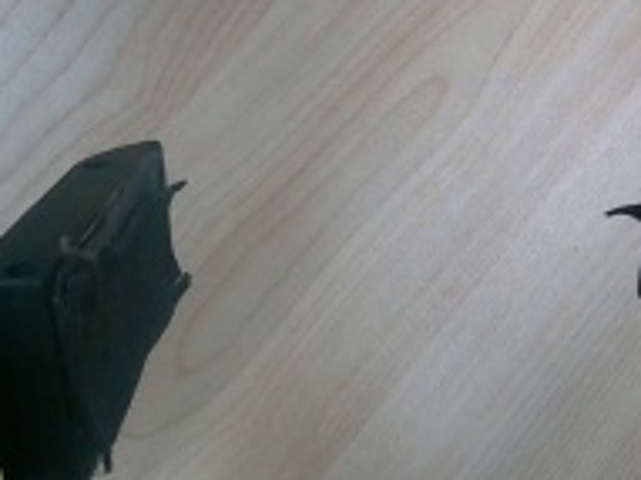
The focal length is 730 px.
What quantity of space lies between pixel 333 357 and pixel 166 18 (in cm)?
10.0

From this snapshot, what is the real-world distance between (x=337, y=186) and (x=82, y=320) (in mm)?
123

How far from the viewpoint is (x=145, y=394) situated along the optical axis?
0.19 metres

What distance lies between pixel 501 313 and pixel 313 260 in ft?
0.18

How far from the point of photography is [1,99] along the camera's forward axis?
0.19 metres

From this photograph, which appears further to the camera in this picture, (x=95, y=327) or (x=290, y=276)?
(x=290, y=276)

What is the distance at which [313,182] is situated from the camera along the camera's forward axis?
195mm

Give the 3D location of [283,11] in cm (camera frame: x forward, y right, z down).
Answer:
(19.3, -1.0, -6.1)

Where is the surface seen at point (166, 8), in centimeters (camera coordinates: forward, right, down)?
(19.1, -4.0, -6.1)

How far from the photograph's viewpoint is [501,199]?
20.0 centimetres

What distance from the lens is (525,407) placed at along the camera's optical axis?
202mm

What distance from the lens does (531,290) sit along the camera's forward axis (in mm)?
202

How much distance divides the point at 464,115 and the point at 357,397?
0.08 metres

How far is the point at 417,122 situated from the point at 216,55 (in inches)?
2.24

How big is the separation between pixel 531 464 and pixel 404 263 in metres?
0.07

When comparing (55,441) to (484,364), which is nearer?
(55,441)

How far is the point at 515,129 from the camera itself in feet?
0.66

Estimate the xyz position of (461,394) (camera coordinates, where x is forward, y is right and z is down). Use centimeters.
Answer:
(20.0, 3.9, 4.2)

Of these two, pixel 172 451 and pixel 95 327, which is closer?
pixel 95 327

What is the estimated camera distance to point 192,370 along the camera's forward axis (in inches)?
7.61

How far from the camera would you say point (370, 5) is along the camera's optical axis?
19.6 cm
